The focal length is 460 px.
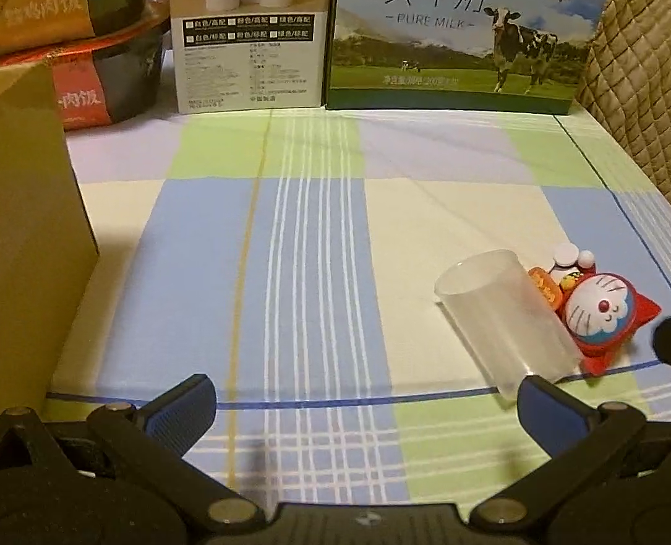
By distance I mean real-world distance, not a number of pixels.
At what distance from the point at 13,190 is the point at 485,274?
23.4cm

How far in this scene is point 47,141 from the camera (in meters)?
0.183

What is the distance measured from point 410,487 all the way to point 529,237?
194 mm

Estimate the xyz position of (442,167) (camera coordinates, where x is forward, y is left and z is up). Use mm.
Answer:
(349, -83, 83)

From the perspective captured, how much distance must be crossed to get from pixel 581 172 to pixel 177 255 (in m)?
0.339

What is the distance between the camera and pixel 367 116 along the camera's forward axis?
0.395 m

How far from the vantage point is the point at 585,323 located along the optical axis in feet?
0.687

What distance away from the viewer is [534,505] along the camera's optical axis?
0.059 m

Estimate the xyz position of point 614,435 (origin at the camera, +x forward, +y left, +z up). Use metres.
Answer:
(0.075, -0.055, -0.033)

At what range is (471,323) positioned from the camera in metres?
0.230

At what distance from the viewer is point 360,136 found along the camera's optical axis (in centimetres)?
37.0

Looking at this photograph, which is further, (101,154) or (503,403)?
(101,154)

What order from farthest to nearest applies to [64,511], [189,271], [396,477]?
[189,271], [396,477], [64,511]

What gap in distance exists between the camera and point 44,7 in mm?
258

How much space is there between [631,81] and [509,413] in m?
0.530

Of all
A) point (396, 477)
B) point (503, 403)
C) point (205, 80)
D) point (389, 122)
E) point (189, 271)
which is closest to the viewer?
point (396, 477)

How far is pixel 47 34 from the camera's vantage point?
28.0 cm

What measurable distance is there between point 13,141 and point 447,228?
0.839 feet

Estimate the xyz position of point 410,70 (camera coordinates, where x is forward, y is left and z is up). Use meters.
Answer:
(0.383, -0.066, 0.181)

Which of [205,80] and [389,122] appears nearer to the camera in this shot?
[205,80]

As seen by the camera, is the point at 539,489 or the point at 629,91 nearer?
the point at 539,489

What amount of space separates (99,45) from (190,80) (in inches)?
3.52

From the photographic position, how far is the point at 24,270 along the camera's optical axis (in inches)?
6.82
